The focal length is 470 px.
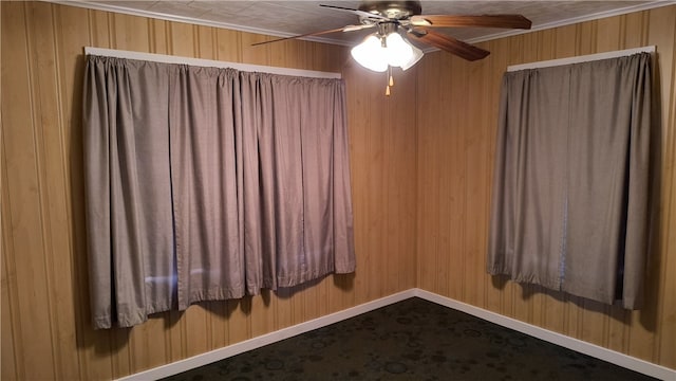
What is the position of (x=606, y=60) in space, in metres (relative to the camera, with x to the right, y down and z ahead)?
(1.79, -0.86, 3.12)

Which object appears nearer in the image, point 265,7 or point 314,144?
point 265,7

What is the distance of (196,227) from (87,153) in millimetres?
827

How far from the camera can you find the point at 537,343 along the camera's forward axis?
360cm

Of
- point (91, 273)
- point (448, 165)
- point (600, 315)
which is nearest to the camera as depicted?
point (91, 273)

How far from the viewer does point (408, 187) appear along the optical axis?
453 centimetres

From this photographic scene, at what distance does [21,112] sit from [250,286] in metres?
1.81

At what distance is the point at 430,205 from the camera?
4.52 metres

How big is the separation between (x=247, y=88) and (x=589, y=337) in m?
3.06

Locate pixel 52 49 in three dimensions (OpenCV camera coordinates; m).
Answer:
(-1.64, -0.81, 2.69)

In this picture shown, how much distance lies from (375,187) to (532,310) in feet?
5.44

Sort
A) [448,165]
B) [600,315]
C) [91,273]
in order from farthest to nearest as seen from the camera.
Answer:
[448,165] → [600,315] → [91,273]

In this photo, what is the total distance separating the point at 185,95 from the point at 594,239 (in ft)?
9.62

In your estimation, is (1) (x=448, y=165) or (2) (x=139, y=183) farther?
(1) (x=448, y=165)

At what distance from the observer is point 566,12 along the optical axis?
10.2ft

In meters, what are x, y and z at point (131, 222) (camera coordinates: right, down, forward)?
(-1.28, 0.20, 2.90)

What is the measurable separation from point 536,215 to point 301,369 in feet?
6.82

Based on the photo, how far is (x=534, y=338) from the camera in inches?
145

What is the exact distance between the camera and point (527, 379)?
10.1 feet

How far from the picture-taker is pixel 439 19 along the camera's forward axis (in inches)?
79.4

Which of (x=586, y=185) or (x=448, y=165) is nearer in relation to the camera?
(x=586, y=185)

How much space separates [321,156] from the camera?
3.78 meters

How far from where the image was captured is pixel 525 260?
3639 millimetres
